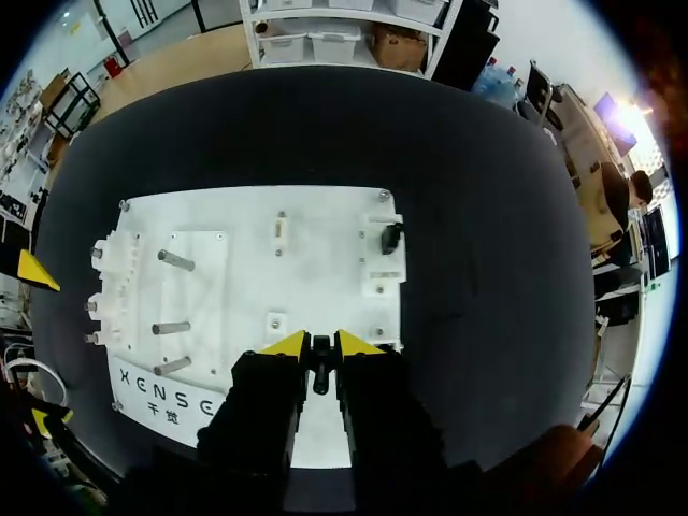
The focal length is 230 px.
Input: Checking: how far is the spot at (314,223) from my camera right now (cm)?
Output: about 18.2 cm
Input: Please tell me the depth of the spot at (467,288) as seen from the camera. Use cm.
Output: about 17.7 cm
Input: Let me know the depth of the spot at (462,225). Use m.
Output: about 0.193 m
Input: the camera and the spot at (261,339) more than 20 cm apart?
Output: no
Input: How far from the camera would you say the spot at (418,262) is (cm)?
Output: about 18.1 cm
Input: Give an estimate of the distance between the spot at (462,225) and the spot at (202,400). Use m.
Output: about 0.285 m
